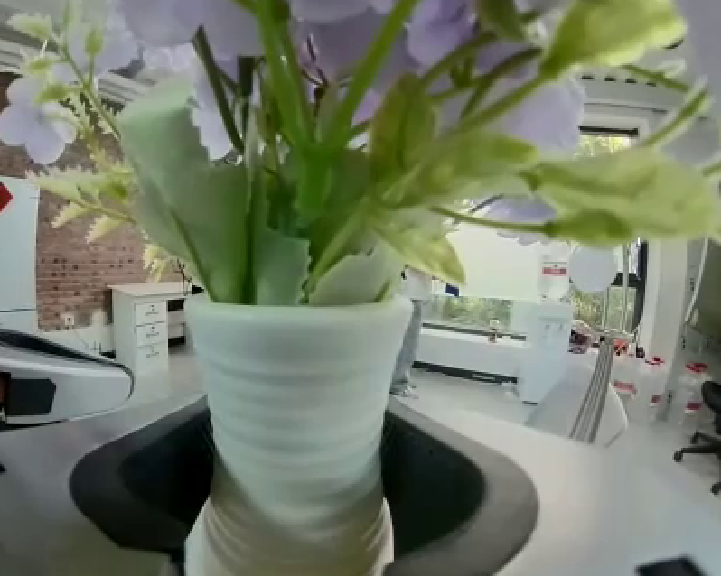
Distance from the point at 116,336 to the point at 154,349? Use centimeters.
They're about 45.2 centimeters apart.
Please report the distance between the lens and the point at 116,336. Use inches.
72.8 inches from the camera.
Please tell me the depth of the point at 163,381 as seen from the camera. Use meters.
About 1.811 meters from the camera.
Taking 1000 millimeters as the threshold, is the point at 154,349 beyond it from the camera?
Yes.
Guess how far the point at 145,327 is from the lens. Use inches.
The point at 145,327 sits about 70.4 inches away.
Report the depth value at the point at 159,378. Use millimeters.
Its depth is about 1854 millimeters.
